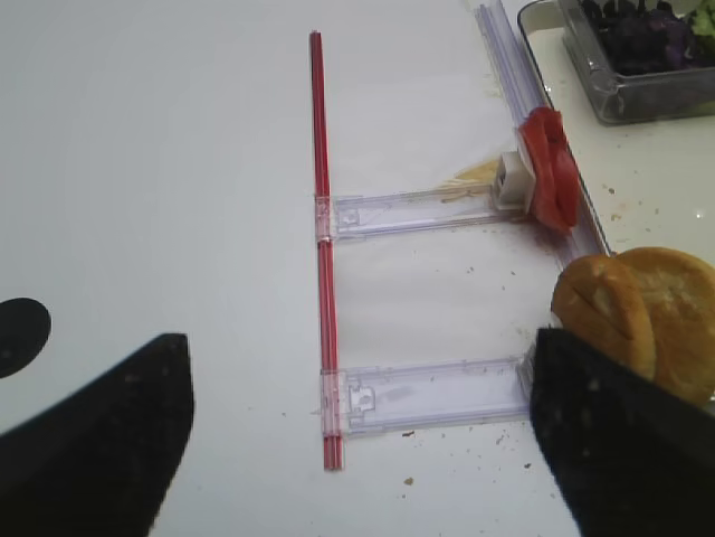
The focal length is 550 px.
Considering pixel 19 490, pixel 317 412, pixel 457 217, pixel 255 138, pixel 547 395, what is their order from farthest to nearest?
pixel 255 138, pixel 457 217, pixel 317 412, pixel 547 395, pixel 19 490

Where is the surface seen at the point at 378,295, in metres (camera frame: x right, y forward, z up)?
(0.013, 0.373, -0.036)

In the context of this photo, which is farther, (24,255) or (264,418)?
(24,255)

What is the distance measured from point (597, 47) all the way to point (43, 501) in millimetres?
459

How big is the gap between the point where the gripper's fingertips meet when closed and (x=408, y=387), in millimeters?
226

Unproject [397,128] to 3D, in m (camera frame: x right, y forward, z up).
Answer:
(0.032, 0.460, 0.096)

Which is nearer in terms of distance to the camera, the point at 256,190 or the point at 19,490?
the point at 19,490

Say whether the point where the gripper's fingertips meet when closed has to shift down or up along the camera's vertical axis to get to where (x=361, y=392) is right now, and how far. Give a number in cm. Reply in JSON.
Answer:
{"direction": "down", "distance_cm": 6.4}

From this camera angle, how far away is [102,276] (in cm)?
40.0

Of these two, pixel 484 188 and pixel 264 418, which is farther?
pixel 484 188

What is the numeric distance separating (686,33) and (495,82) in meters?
0.150

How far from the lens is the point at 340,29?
53.8 centimetres

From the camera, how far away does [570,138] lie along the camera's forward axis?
435 mm

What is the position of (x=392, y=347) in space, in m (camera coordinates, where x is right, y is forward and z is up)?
(0.022, 0.352, -0.067)

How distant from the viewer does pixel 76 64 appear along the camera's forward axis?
1.769 feet

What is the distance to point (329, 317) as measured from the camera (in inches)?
14.47

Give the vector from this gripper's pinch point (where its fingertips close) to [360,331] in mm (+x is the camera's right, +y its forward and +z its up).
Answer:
(0, 239, -31)

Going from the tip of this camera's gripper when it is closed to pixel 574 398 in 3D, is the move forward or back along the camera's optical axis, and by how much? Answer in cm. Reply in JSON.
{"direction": "back", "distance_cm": 2.1}

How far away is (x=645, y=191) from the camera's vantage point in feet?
1.312

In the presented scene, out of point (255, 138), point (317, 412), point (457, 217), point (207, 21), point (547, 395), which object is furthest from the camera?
point (207, 21)

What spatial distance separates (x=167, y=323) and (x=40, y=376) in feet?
0.277

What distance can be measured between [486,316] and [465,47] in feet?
0.898

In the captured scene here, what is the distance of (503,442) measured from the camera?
1.036ft

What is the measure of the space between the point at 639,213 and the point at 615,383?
0.340 m

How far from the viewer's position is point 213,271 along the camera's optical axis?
39.5cm

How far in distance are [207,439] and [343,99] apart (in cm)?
29.9

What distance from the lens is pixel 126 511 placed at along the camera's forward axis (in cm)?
9.1
